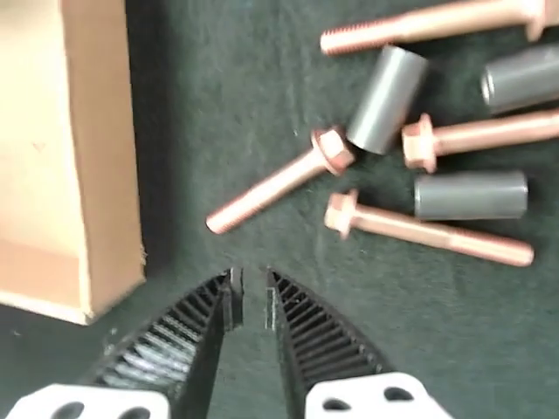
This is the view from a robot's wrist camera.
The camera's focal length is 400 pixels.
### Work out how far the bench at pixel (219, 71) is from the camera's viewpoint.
18.5 cm

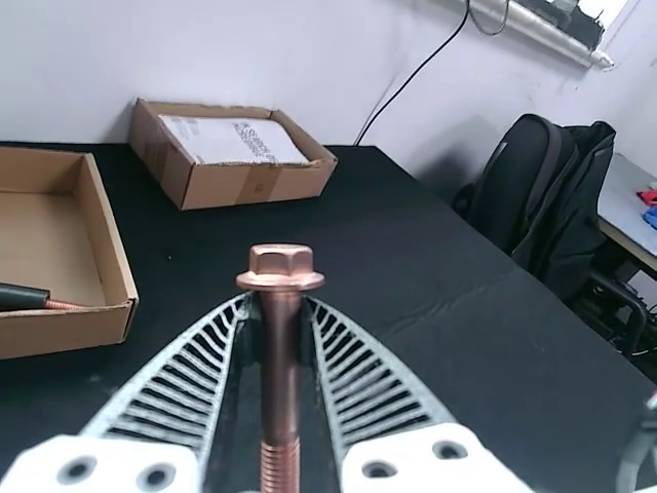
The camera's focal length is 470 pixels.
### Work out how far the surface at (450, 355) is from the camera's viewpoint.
42.3 cm

